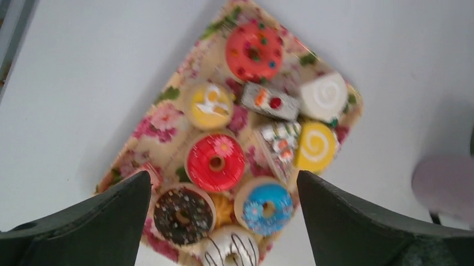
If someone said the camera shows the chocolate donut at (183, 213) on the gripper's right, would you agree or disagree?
Disagree

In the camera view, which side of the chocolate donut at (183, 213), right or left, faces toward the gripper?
Right

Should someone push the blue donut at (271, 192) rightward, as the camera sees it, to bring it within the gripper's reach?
No

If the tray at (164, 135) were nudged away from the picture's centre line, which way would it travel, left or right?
Left

